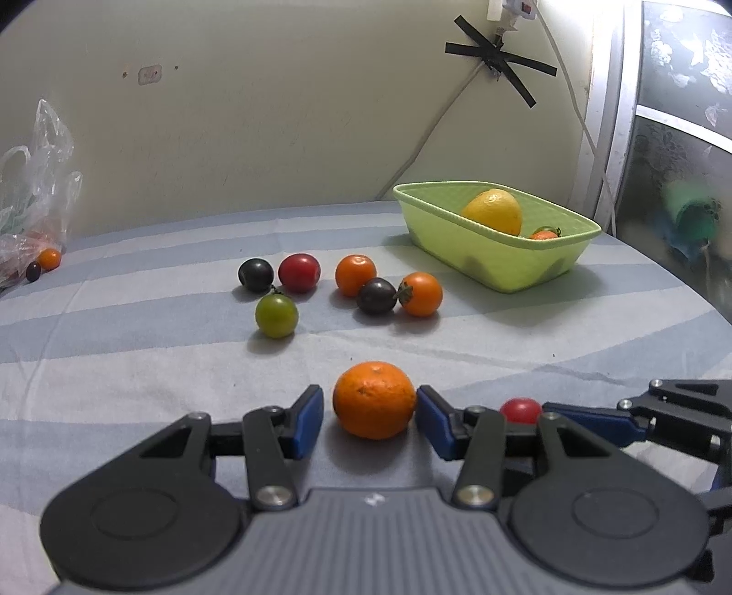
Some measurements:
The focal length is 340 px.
If something moved straight from the lens to each object at the same pace, which trip, to the yellow citrus or the tangerine near (374, 398), would be quicker? Format: JSON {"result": "the tangerine"}
If the arms must not cross, with one working from the image's left and the other from its right, which object goes to the right arm, the yellow citrus or the tangerine near (374, 398)? Format: JSON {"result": "the yellow citrus"}
Treating the image as a 2D array with row 0 at the bottom, is the tangerine near (374, 398) in a higher-numbered row than the yellow citrus? Format: JSON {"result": "no"}
Listing the tangerine near (374, 398) and the yellow citrus by position from left to right, someone accidentally reversed the order. Which ended up last, the yellow citrus or the tangerine near (374, 398)? Format: JSON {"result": "the tangerine"}
Measuring x from the photo's centre, increasing to the left, is the striped cloth near (137, 366)'s horizontal error positive or negative? Format: JSON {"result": "positive"}
